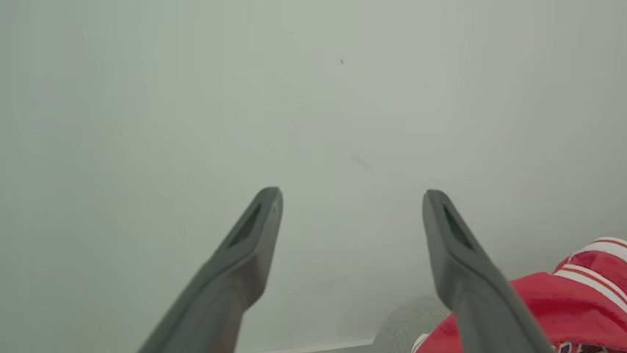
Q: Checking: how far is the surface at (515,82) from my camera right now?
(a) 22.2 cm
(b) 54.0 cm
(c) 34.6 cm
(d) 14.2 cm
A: b
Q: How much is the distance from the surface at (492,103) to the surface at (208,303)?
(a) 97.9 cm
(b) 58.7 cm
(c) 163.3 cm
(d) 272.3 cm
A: b
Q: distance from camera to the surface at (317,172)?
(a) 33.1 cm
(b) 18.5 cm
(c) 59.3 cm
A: c
